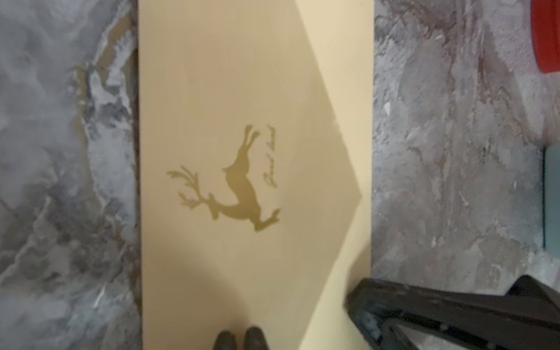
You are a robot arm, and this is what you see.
How far is pixel (x=292, y=172) from me, looking through this camera?
=> 13.5 cm
Depth of pixel (x=483, y=190) from the viewer?
=> 26.7 cm
the camera and pixel (x=268, y=152) more than 30 cm apart?
=> No
Assess if pixel (x=268, y=206) is at a larger distance from the camera than pixel (x=15, y=286).
=> Yes
What's the distance from my viewpoint to pixel (x=490, y=138)?
=> 27.1 cm
Estimate, in the real 3D scene, the distance from pixel (x=483, y=190) to pixel (x=292, y=172).
=> 18.8 cm
